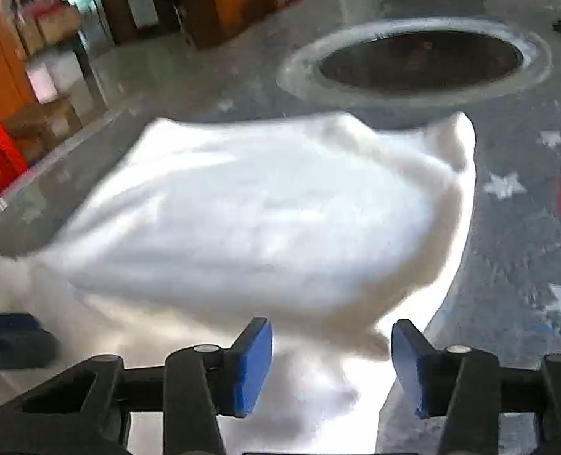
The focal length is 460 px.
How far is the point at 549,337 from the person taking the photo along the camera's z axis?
17.0 centimetres

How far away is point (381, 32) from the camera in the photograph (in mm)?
577

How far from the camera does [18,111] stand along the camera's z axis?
1.92 meters

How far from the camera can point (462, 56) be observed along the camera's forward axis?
45.0 cm

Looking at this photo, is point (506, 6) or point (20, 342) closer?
point (20, 342)

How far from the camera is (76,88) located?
356.5cm

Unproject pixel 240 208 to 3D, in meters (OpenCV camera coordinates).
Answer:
(-0.026, -0.012, 0.293)

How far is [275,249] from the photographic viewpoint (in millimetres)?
255

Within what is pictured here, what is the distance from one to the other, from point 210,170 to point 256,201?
0.213 ft

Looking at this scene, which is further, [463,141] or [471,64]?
[471,64]

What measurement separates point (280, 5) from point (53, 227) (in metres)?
3.68

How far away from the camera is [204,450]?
60 millimetres

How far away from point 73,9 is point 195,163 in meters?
4.12

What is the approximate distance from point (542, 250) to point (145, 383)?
8.02 inches

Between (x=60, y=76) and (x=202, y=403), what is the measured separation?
13.834 feet

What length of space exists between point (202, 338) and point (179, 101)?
0.38 m

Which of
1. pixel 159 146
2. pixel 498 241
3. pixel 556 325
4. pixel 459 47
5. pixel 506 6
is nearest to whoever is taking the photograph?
pixel 556 325

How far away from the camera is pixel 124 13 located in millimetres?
4339

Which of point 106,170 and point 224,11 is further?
point 224,11

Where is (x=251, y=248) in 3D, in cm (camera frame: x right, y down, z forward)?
(-1.7, 1.2, 25.9)

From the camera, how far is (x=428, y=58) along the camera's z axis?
1.527ft

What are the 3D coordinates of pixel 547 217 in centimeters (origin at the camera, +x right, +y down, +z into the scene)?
(15.0, -0.5, 22.7)

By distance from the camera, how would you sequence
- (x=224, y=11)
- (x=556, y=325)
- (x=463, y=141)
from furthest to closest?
(x=224, y=11)
(x=463, y=141)
(x=556, y=325)
